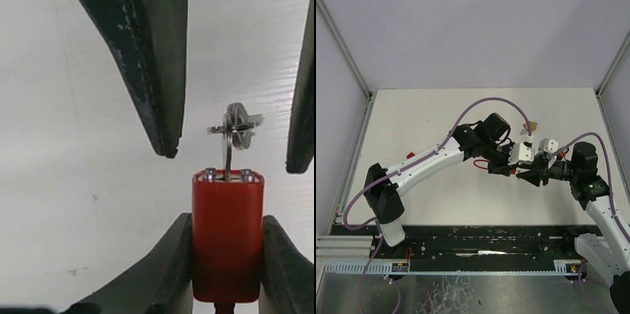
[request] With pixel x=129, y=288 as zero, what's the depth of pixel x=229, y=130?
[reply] Approximately 0.035 metres.
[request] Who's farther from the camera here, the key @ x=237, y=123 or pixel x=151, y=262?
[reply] The key @ x=237, y=123.
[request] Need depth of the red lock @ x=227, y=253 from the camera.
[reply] Approximately 0.110 metres.
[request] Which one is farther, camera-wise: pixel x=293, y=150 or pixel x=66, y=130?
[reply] Pixel x=66, y=130.
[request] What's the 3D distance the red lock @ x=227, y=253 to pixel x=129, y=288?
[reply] Approximately 0.032 metres.
